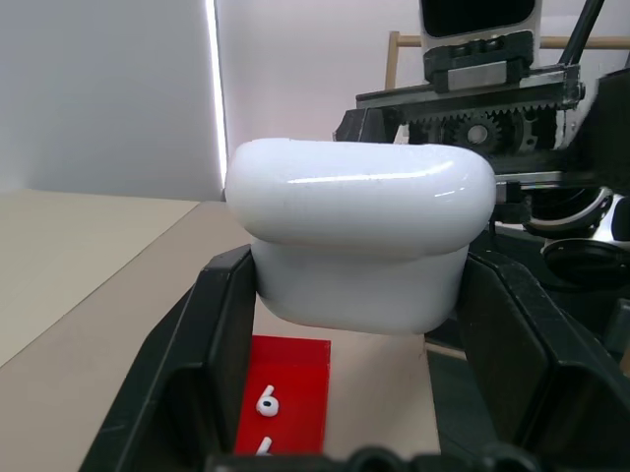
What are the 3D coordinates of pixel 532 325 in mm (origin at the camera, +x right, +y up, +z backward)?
(36, -14, -63)

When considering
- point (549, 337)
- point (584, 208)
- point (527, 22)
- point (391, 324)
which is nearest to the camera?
point (549, 337)

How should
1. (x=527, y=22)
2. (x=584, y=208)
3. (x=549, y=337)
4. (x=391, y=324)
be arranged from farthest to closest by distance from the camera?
1. (x=584, y=208)
2. (x=527, y=22)
3. (x=391, y=324)
4. (x=549, y=337)

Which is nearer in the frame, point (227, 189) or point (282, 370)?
point (227, 189)

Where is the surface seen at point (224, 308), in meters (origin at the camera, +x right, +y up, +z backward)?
(-0.016, -0.013, -0.071)

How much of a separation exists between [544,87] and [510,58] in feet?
0.050

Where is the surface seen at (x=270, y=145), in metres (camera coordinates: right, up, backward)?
(-0.009, 0.019, -0.079)

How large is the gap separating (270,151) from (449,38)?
94 mm

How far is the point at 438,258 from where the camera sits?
0.268ft

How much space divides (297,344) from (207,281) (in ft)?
0.851

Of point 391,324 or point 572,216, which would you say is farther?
point 572,216

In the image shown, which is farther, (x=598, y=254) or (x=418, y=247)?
(x=598, y=254)

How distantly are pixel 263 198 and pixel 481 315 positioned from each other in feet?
0.165

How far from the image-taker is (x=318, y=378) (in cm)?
31.6

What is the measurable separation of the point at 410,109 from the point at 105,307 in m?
0.387

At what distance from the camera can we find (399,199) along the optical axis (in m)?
0.071

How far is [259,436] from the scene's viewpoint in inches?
10.50

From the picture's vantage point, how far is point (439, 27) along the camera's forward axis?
134mm

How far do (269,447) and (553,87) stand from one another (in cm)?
25.9

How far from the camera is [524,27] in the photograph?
4.96 inches

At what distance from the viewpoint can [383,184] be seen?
0.072m

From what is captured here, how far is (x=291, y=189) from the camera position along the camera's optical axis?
0.243ft

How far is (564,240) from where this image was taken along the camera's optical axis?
0.940 feet
